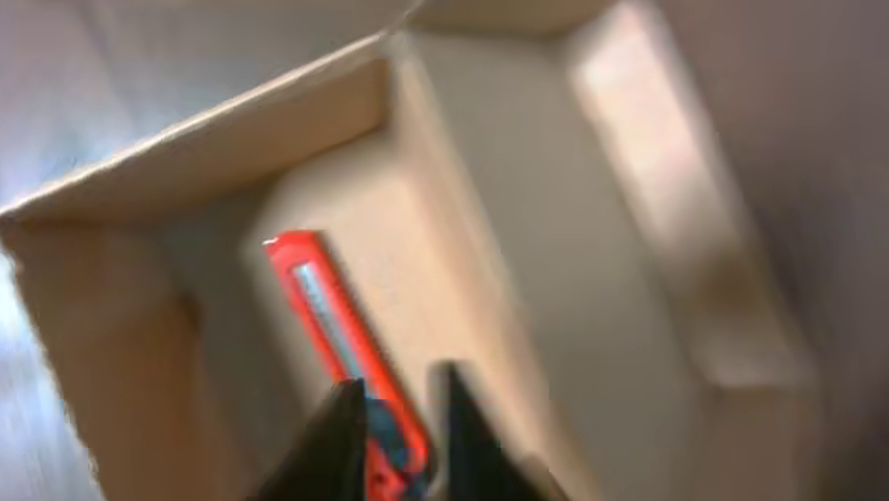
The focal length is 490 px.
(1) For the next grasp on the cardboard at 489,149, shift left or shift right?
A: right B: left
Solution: A
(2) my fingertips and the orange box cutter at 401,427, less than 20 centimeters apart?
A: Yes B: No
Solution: A
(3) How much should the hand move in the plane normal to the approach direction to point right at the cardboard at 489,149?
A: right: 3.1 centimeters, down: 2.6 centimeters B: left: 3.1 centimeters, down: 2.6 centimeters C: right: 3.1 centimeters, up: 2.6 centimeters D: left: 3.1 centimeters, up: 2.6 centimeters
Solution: C
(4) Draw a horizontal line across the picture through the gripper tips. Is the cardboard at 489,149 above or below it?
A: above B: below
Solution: A
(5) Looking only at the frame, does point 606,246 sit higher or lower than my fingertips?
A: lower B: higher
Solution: B
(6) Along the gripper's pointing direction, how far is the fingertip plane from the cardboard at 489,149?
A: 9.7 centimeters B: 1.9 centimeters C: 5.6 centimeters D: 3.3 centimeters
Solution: A
